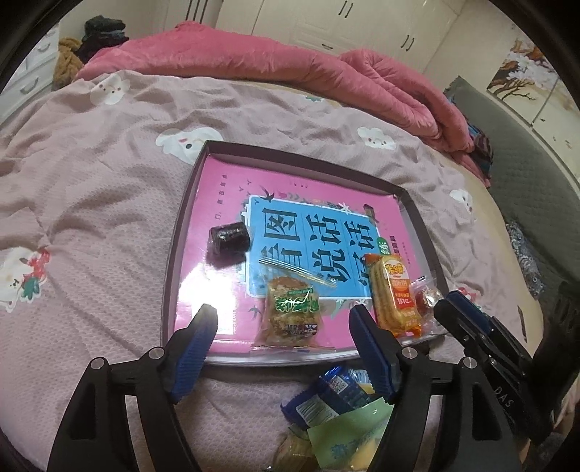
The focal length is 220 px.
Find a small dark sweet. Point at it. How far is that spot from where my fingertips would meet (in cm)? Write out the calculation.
Where the fingertips would meet: pixel (285, 307), depth: about 13.1 cm
Small dark sweet: pixel (228, 240), depth: about 17.6 cm
Ahead = object depth - fingertip depth = 17.6 - 13.1 = 4.5 cm
Right of the fingertips: about -4.6 cm
Down from the fingertips: about -4.2 cm
Distance = sqrt(ahead^2 + right^2 + down^2) = sqrt(4.5^2 + (-4.6)^2 + (-4.2)^2) = 7.7 cm
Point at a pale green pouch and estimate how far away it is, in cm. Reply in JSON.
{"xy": [327, 436], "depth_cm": 10.2}
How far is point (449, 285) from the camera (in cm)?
27.8
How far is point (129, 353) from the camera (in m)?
0.12
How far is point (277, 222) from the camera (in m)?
0.23
